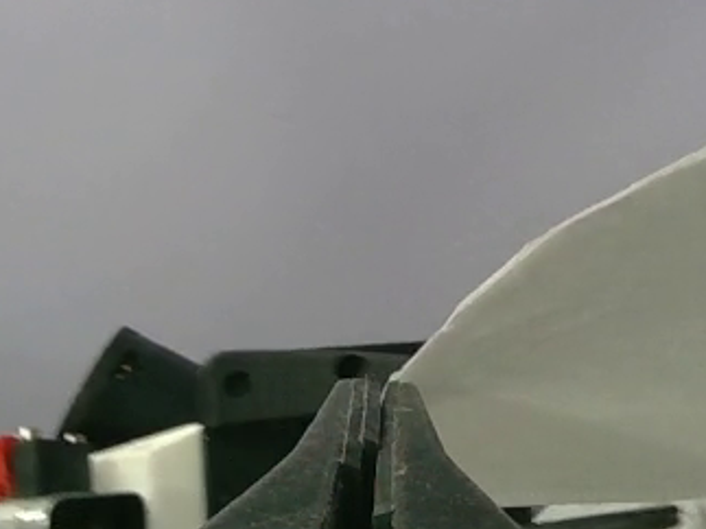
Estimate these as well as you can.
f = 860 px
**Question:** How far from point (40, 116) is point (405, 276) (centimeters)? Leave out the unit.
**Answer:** 31.6

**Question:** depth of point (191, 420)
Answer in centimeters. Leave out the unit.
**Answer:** 32.3

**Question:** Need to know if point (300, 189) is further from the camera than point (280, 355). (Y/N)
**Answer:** Y

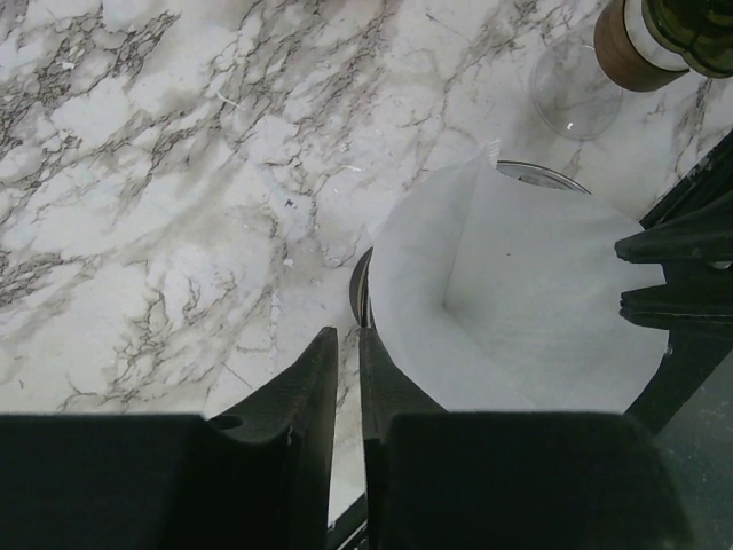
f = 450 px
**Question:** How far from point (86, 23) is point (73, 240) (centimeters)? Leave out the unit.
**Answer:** 16.6

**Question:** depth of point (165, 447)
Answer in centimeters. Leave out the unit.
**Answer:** 3.4

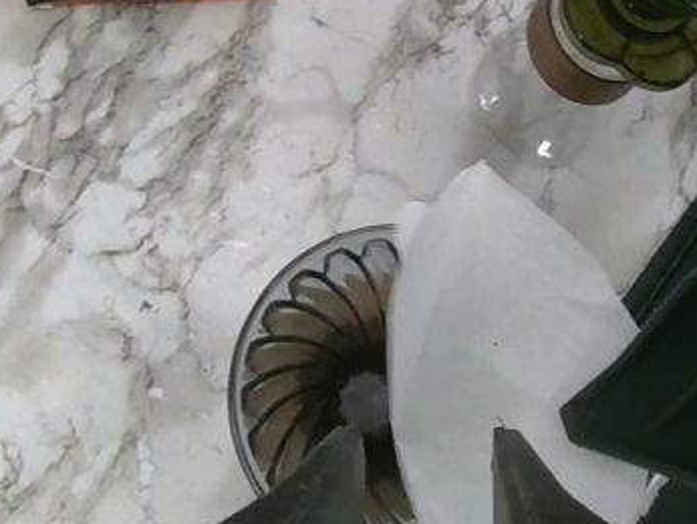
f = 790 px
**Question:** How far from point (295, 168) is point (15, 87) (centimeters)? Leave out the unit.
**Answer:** 15.1

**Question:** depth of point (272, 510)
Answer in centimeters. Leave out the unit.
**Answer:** 10.1

